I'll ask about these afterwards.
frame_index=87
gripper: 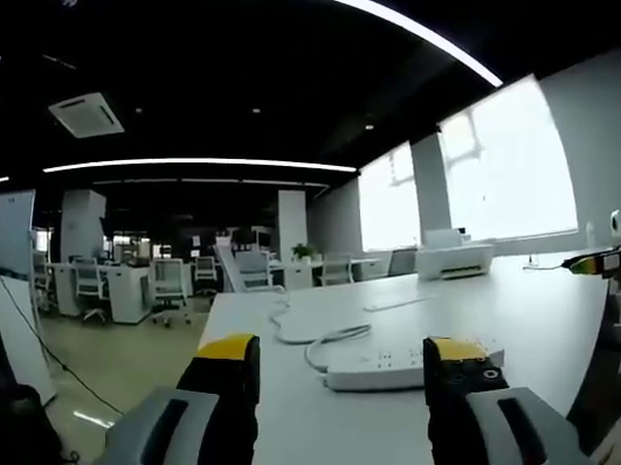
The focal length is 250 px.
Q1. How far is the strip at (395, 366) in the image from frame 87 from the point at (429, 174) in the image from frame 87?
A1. 11.7 feet

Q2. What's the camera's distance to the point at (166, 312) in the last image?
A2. 10.8 feet

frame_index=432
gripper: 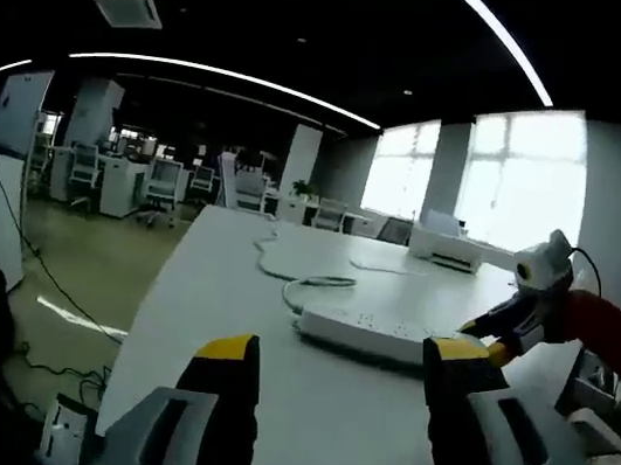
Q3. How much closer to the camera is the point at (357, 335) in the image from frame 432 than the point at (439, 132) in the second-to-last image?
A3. 9.1 feet

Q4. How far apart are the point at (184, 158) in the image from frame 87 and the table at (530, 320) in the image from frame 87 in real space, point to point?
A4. 14.7 feet

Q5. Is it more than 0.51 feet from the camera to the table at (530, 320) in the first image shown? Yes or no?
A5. yes

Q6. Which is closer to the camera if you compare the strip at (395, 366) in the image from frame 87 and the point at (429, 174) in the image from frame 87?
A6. the strip at (395, 366) in the image from frame 87

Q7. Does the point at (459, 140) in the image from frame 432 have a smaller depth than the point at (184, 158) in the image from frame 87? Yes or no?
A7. yes

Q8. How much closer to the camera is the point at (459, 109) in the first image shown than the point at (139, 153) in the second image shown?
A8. 6.4 feet

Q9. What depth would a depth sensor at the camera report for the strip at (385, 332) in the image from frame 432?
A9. 0.8 feet

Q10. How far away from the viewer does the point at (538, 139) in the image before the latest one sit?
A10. 5.3 feet

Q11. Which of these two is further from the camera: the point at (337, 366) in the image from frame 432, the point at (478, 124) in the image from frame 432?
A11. the point at (478, 124) in the image from frame 432

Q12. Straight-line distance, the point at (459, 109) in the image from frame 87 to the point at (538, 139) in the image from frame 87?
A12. 4.0 feet

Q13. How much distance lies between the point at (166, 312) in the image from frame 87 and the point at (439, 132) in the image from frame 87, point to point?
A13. 16.4 feet

